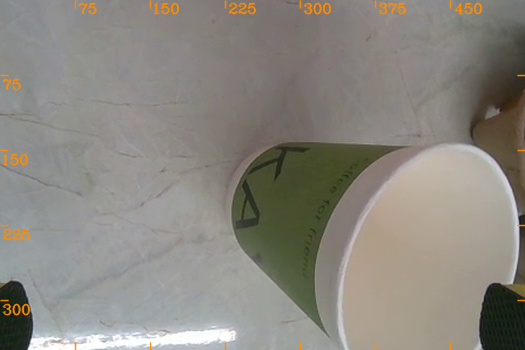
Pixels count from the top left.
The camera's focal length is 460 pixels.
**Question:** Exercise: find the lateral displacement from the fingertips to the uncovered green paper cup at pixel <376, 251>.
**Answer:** Right: 5.6 cm

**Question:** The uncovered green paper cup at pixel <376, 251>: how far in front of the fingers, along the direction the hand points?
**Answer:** 9.7 cm

